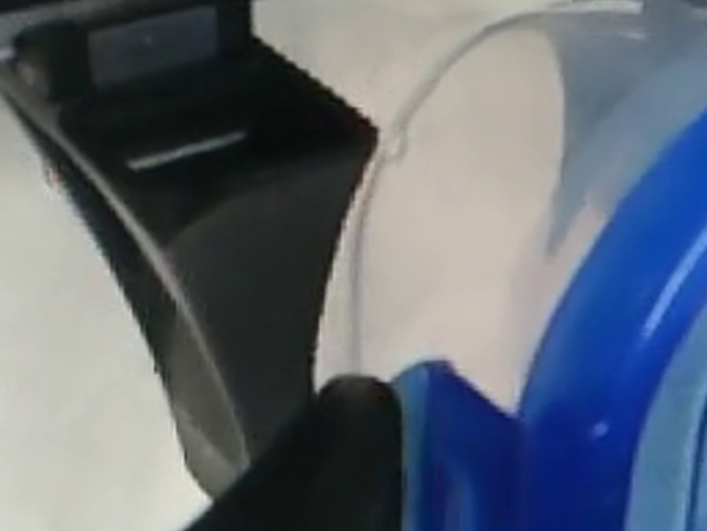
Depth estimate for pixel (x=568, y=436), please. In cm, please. Approx. 10.6 centimeters.
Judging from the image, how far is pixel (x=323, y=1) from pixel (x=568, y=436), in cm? Approx. 15.8 centimeters.
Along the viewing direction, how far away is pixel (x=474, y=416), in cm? Approx. 10.9 centimeters.
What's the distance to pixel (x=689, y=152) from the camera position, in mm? Approx. 107 millimeters.
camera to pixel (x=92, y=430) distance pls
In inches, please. Approx. 9.8 inches.
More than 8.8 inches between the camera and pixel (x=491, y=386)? No.
